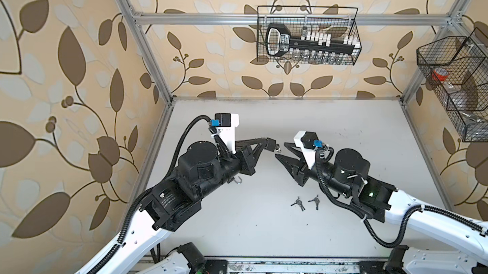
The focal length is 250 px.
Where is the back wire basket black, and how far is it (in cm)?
(286, 35), 84.0 cm
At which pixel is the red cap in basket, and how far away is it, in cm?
(441, 73), 89.3 cm
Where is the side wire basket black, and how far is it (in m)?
(487, 99), 0.743 m
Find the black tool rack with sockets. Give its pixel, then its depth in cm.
(310, 47), 86.6 cm
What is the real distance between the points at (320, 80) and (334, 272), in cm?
78.6
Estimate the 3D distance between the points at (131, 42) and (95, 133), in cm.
40.7
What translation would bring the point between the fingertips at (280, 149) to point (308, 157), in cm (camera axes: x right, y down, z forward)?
6.6, 1.3, -6.3
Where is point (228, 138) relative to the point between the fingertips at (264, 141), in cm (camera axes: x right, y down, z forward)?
-7.7, -1.3, -8.0
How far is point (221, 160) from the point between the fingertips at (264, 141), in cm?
14.5
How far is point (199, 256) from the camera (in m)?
0.67
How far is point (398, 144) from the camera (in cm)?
106.4
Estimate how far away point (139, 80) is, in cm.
104.1
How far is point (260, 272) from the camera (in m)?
0.77
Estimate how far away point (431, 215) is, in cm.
47.7
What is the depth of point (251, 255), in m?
0.79
